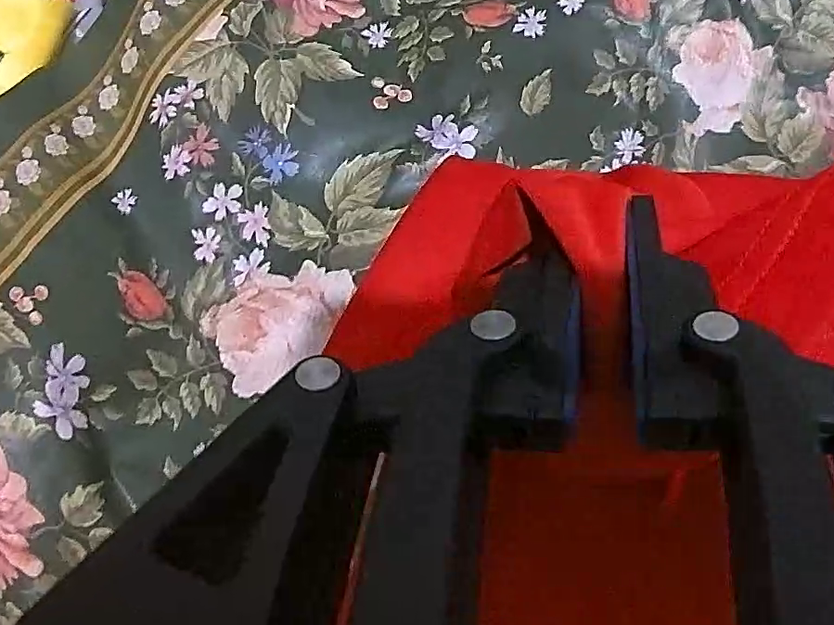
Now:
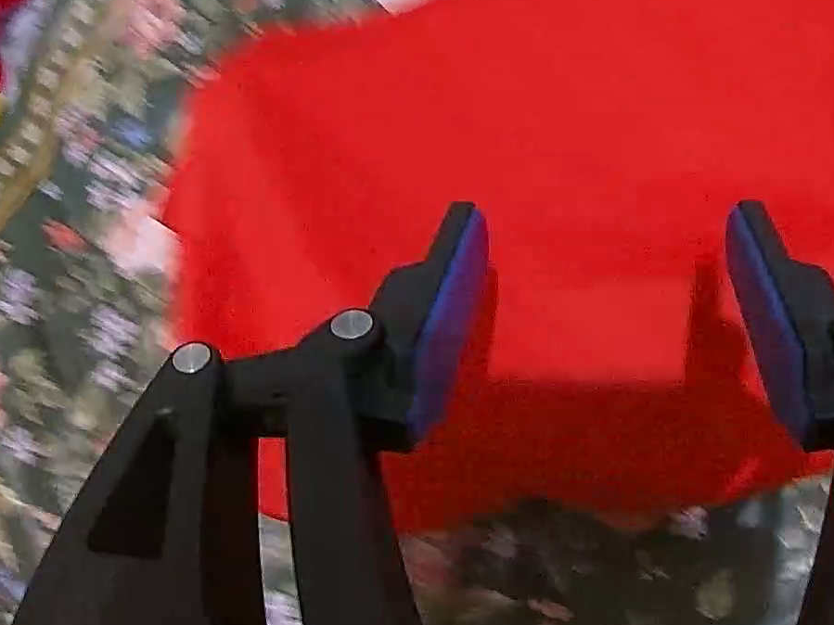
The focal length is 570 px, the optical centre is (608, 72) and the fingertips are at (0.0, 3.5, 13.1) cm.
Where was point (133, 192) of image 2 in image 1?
[256, 251]
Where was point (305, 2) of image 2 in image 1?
[573, 45]
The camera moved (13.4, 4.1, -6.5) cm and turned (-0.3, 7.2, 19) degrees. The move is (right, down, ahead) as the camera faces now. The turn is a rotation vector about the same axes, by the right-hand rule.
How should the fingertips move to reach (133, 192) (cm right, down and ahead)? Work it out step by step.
Same point in image 1: (256, 251)
Lens distortion: noticeable, but triangulation still works here
Without the rotation = (256, 251) rotated by (0.3, -7.2, -19) degrees = (237, 388)
Parallax in y = 388 - 192 = 196 px
Pixels from centre = 388 - 72 = 316 px
Depth = (focal length * move down - pixels from centre * move ahead) / parallax = (570 * 4.1 - 316 * (-6.5)) / 196 = (2337 - (-2054)) / 196 = 4391 / 196 = 22.4 cm
Right of the camera ≈ -25.9 cm
Down from the camera ≈ 6.5 cm
Offset = (right, down, depth) - fingertips = (-25.9, 6.5, 22.4) - (0.0, 3.5, 13.1) = (-25.9, 3.0, 9.3) cm
Would the fingertips close on that exact spot? no
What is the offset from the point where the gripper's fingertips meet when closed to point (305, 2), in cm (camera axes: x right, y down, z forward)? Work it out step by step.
Same point in image 1: (573, 45)
Lens distortion: too large to triangulate
Depth by eye ≈ 29.8 cm
Right of the camera ≈ -17.7 cm
Down from the camera ≈ -4.1 cm
Offset = (right, down, depth) - fingertips = (-17.7, -4.1, 29.8) - (0.0, 3.5, 13.1) = (-17.7, -7.6, 16.7) cm
Would the fingertips close on that exact spot? no
